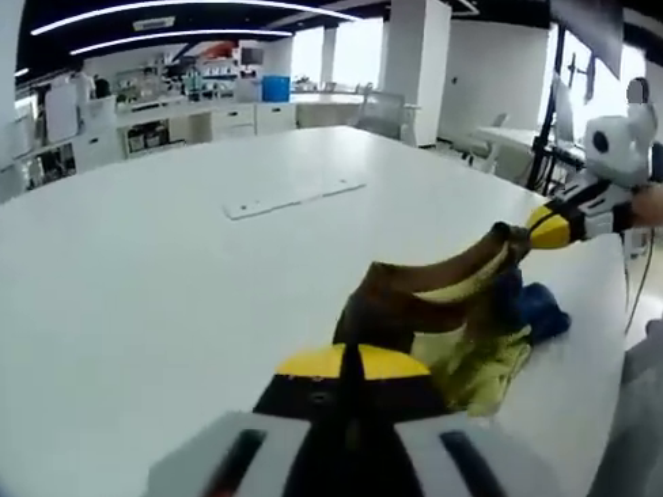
(1) Which one is closer to the lens, the garment at (444, 308) or the spot at pixel (438, 105), in this image?
Solution: The garment at (444, 308).
(2) hey which is further back, the spot at pixel (158, 352) or the spot at pixel (393, 65)
Solution: The spot at pixel (393, 65).
(3) Give the depth of the spot at pixel (256, 364) relative to the camera. In cm, please. Round it.
Solution: 24 cm.
(4) The spot at pixel (476, 29) — depth, in cm? Round it.
Solution: 346 cm.
(5) i need the depth for the spot at pixel (285, 224)
In cm, please. Round it.
Solution: 45 cm.
(6) Give the depth of the spot at pixel (189, 437) relative to the camera. In cm, please. Round it.
Solution: 17 cm.
(7) Estimate how far the garment at (444, 308) lies from the spot at pixel (158, 352) in the physical scene. In cm, please. Round it.
Solution: 26 cm.
(8) So how far is the spot at pixel (285, 224) from the spot at pixel (189, 437), in cm? Round it.
Solution: 34 cm.
